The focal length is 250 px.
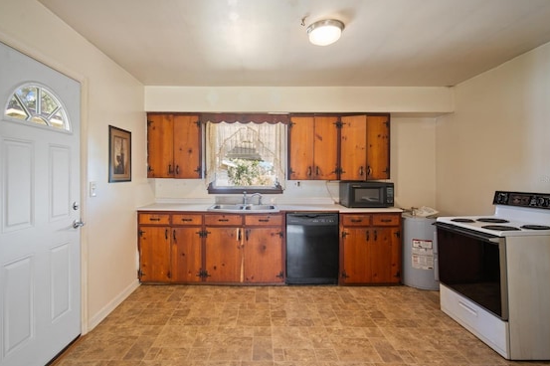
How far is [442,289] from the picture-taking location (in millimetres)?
2674

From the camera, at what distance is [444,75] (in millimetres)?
2987

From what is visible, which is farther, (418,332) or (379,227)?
(379,227)

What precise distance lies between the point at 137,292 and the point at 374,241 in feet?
9.64

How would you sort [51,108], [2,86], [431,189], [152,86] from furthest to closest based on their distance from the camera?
[431,189] > [152,86] > [51,108] > [2,86]

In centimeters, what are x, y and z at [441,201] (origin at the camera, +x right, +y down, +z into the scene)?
(236, 26, 372)

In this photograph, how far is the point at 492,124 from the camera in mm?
2838

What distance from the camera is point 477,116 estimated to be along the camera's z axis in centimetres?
304

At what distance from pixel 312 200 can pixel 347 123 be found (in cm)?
117

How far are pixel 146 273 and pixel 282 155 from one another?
238 centimetres

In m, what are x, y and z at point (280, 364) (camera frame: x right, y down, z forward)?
(0.04, 1.33, 1.84)

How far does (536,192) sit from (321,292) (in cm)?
226

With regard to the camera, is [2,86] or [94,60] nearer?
[2,86]

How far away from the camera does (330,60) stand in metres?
2.52

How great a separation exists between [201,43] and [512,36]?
2.62m

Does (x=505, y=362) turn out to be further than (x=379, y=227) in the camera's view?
No

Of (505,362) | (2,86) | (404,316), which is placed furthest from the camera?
(404,316)

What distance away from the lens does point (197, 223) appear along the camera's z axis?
3057mm

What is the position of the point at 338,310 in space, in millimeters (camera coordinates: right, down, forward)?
(643, 1311, 2619)

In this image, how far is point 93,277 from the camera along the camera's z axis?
217 centimetres

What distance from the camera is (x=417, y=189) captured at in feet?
12.6

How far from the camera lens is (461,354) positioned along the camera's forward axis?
2.05 meters

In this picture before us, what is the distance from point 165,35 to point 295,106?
1.81 metres
